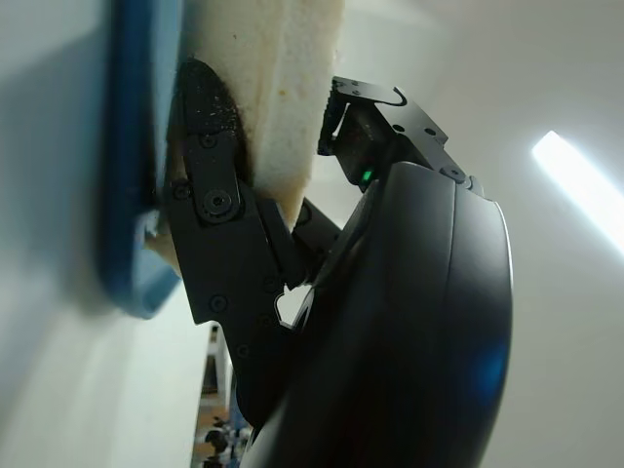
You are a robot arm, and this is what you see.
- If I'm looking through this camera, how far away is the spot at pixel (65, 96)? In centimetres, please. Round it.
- 7 cm
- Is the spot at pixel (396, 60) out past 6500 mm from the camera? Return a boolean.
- false
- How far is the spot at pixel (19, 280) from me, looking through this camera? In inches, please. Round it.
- 3 in
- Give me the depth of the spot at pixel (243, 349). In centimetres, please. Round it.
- 7 cm
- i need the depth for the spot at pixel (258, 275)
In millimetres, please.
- 72 mm
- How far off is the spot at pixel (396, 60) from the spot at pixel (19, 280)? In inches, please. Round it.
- 150 in
